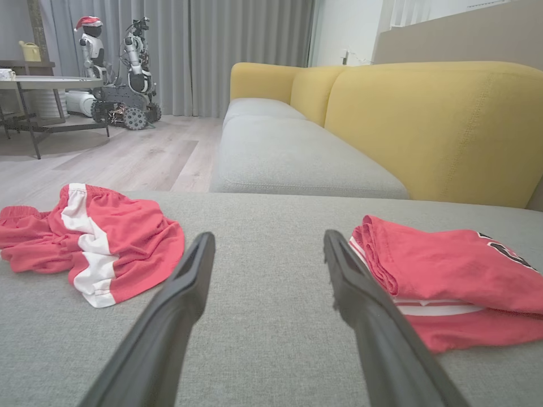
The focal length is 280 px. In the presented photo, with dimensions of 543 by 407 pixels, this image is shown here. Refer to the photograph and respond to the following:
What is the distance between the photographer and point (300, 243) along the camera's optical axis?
379 millimetres

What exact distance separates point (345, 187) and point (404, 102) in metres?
0.41

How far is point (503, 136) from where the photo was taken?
674 millimetres

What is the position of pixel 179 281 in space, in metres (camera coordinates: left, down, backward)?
(0.026, 0.022, -0.078)

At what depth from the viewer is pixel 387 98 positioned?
40.15 inches

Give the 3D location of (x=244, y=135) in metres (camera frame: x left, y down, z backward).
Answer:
(0.108, -0.267, -1.099)

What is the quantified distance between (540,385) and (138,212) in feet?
1.50

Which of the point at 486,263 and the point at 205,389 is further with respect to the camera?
the point at 486,263

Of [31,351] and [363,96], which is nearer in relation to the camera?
[31,351]

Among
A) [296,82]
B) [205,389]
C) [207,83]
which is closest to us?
[205,389]

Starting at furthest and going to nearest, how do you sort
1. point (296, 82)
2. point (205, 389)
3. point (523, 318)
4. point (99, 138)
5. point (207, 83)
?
point (207, 83), point (296, 82), point (99, 138), point (523, 318), point (205, 389)

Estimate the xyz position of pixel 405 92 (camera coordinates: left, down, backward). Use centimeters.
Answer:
(-43.8, -36.5, -92.2)

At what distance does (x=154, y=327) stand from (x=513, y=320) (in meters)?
0.35

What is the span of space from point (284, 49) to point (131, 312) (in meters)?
3.77

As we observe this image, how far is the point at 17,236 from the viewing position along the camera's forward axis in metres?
0.30

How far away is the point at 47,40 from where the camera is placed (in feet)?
9.51

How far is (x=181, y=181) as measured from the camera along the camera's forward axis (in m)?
1.54

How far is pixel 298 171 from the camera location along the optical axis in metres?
0.77

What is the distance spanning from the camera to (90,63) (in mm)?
2941

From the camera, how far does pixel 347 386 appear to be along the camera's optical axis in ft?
0.72

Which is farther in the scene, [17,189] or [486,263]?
[17,189]

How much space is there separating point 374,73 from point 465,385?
3.968 ft

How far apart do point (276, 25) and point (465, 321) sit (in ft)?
12.46
